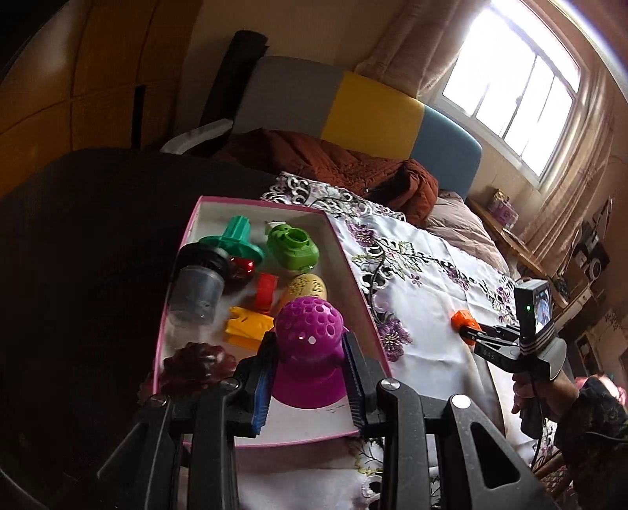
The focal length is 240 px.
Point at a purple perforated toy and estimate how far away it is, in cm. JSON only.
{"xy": [308, 348], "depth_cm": 9.3}
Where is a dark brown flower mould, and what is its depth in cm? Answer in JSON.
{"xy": [196, 369], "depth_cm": 11.7}
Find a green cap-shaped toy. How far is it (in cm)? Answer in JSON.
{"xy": [292, 246], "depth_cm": 26.5}
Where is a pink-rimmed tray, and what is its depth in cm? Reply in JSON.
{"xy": [345, 267], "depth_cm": 28.8}
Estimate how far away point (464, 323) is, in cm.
31.9
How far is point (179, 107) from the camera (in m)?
1.00
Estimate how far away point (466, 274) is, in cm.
46.8
